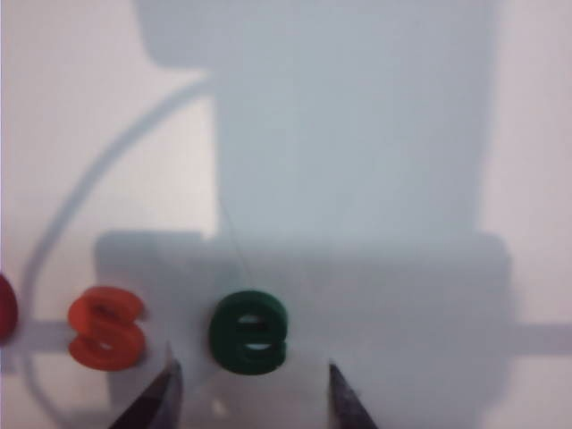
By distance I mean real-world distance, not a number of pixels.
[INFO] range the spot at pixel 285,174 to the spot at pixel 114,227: 5 centimetres
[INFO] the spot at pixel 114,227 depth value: 11 centimetres
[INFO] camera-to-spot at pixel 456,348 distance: 12 centimetres
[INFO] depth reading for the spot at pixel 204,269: 11 centimetres
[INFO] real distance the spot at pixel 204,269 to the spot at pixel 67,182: 4 centimetres
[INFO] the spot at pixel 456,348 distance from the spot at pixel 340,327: 3 centimetres
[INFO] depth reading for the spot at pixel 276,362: 12 centimetres
